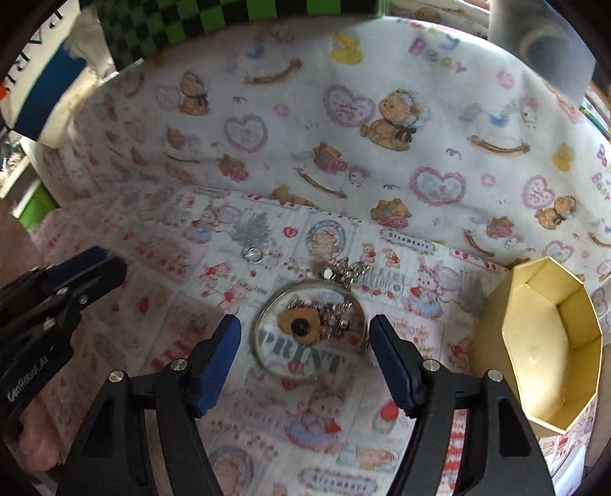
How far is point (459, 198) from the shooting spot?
12.2 cm

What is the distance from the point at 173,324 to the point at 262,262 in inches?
2.99

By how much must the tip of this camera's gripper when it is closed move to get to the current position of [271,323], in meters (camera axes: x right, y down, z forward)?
(-0.022, 0.003, 0.007)

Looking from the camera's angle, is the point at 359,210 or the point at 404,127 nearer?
the point at 404,127

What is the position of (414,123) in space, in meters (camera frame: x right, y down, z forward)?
(0.057, -0.070, 0.098)

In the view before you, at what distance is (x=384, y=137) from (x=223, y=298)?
0.139 metres

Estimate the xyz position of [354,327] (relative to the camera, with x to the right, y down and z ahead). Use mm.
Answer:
(29, 41, 132)

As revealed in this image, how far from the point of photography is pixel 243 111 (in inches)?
4.96

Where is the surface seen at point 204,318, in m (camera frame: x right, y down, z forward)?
(-0.065, 0.039, 0.137)

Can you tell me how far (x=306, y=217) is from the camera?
0.177m

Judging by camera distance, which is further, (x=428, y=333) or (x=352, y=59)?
(x=428, y=333)

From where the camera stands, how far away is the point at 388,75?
8.1 centimetres

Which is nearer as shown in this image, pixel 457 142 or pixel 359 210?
pixel 457 142

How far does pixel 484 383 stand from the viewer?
56mm

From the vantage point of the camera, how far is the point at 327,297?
0.143 meters

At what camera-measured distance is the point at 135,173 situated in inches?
8.87

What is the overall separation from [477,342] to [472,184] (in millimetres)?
98

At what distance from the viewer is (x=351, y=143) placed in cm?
12.4

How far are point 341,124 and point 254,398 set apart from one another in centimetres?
16.1

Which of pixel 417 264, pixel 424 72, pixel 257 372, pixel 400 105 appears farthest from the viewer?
pixel 417 264

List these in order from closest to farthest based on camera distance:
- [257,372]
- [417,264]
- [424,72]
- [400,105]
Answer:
1. [424,72]
2. [400,105]
3. [257,372]
4. [417,264]

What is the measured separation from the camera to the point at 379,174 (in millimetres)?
136

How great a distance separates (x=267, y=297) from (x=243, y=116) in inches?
4.72

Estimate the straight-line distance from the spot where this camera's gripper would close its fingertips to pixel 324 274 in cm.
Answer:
3.6

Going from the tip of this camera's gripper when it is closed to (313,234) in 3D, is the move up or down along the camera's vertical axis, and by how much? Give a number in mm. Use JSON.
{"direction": "up", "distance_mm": 53}

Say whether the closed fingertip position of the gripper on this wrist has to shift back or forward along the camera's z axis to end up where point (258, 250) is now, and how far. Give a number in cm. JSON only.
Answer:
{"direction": "forward", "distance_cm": 3.5}

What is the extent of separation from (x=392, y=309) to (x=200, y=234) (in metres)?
0.151
